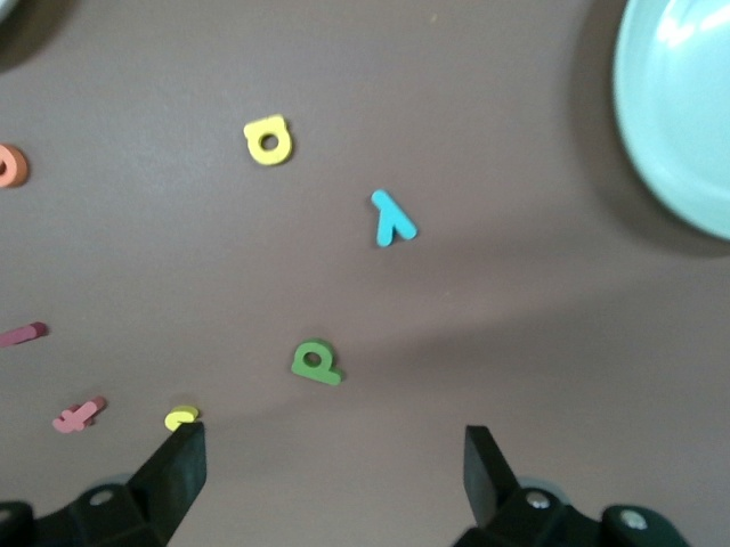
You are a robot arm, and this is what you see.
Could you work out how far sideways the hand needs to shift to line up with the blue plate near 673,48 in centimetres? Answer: That's 17.9 centimeters right.
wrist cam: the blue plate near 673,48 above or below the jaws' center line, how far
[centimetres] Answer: Shift 17.4 centimeters up to line up.
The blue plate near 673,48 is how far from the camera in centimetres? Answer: It's roughly 24.0 centimeters from the lens.
